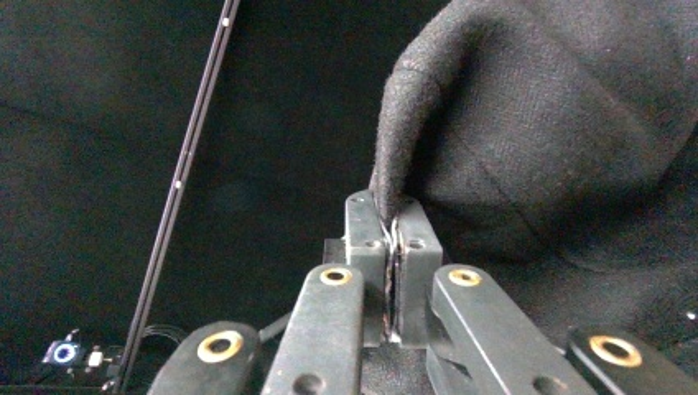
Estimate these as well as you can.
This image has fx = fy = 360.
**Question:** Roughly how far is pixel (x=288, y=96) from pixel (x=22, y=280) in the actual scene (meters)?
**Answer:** 1.001

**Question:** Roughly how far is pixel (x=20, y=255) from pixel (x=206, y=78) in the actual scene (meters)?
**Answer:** 0.773

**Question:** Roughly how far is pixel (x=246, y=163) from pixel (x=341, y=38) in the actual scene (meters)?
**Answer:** 0.535

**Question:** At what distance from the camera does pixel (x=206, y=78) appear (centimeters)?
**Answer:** 108.8

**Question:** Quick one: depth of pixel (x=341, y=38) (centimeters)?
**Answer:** 121.4

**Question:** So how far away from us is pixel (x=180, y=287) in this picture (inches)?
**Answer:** 49.4

